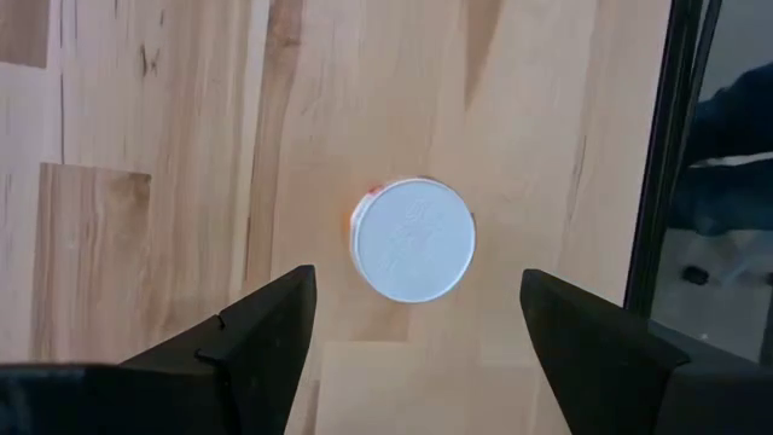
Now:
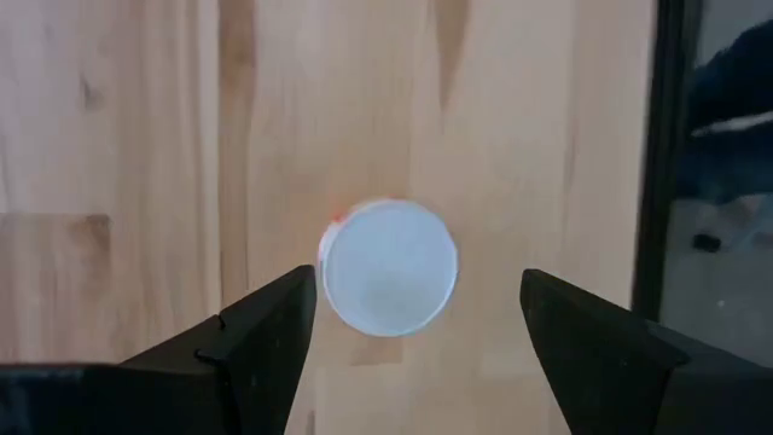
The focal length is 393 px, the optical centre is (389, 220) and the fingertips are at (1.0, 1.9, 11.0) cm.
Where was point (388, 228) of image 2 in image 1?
[417, 203]
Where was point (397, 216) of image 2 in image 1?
[426, 193]
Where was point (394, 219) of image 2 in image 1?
[423, 195]
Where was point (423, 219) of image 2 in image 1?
[449, 198]
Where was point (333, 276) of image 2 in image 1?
[364, 241]
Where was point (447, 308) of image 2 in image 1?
[456, 293]
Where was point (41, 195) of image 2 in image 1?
[91, 150]
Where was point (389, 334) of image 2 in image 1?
[409, 301]
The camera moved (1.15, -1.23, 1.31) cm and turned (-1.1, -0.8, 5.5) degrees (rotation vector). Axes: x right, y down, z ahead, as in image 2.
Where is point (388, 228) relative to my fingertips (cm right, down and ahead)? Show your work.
In image 1: (417, 203)
Lens distortion: small
Without the rotation = (417, 203) rotated by (1.1, 0.8, -5.5) degrees = (420, 193)
Shift in y = 193 - 228 = -35 px
Pixels from centre = 193 - 220 = -27 px
Depth = (focal length * move down - pixels from centre * move ahead) / shift = (393 * (-1.23) - (-27) * 1.31) / (-35) = (-483.39 - (-35.37)) / (-35) = -448.02 / (-35) = 12.8 cm
Right of the camera = (x - centre x) * depth / focal length = (388 - 389) * 12.8 / 393 = 0.0 cm
Down from the camera = (y - centre y) * depth / focal length = (228 - 220) * 12.8 / 393 = 0.3 cm
From the fingertips = (right, down, depth) - fingertips = (0.0, 0.3, 12.8) - (1.0, 1.9, 11.0) = (-1.0, -1.6, 1.8) cm
Between the fingers? no
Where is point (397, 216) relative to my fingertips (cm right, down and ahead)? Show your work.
In image 1: (426, 193)
Lens distortion: small
Without the rotation = (426, 193) rotated by (1.1, 0.8, -5.5) degrees = (428, 182)
Shift in y = 182 - 216 = -34 px
Pixels from centre = 182 - 220 = -38 px
Depth = (focal length * move down - pixels from centre * move ahead) / shift = (393 * (-1.23) - (-38) * 1.31) / (-34) = (-483.39 - (-49.78)) / (-34) = -433.61 / (-34) = 12.8 cm
Right of the camera = (x - centre x) * depth / focal length = (397 - 389) * 12.8 / 393 = 0.3 cm
Down from the camera = (y - centre y) * depth / focal length = (216 - 220) * 12.8 / 393 = -0.1 cm
From the fingertips = (right, down, depth) - fingertips = (0.3, -0.1, 12.8) - (1.0, 1.9, 11.0) = (-0.7, -2.0, 1.8) cm
Between the fingers? no
